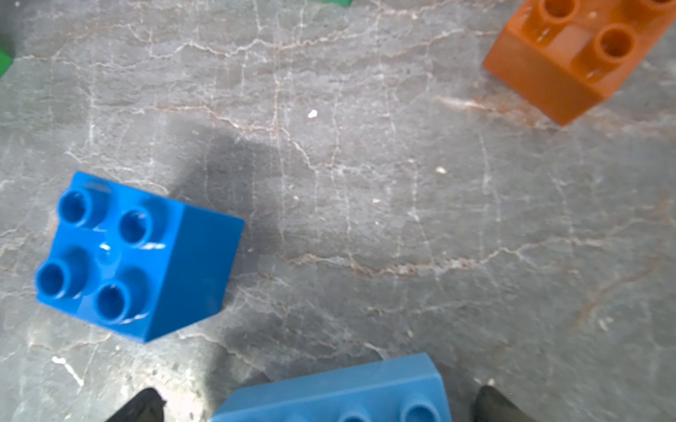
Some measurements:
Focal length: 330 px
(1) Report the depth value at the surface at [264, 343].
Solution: 4.2in
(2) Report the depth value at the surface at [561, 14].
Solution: 3.6in
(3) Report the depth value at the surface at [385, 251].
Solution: 4.2in
